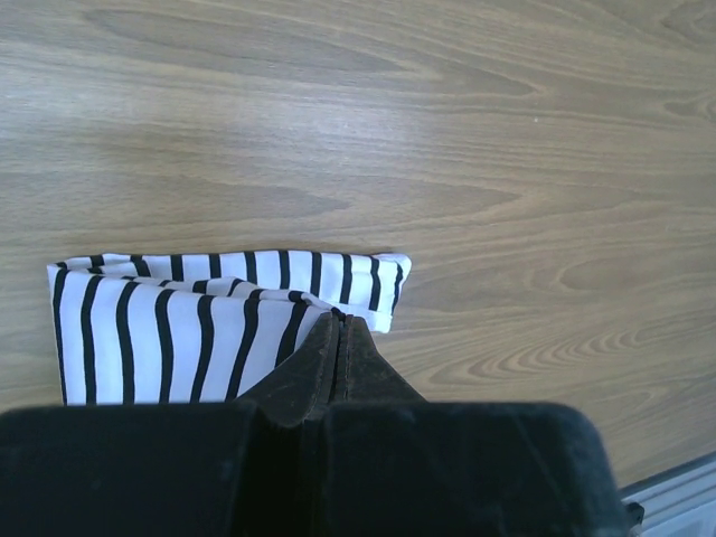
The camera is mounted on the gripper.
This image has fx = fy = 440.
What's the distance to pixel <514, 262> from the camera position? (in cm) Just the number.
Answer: 33.1
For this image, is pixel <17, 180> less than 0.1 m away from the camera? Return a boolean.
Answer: false
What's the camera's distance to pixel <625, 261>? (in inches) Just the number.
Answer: 15.3
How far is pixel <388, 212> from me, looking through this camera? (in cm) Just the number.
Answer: 27.5
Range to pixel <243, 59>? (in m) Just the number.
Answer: 0.218
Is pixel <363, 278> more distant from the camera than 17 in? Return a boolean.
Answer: false
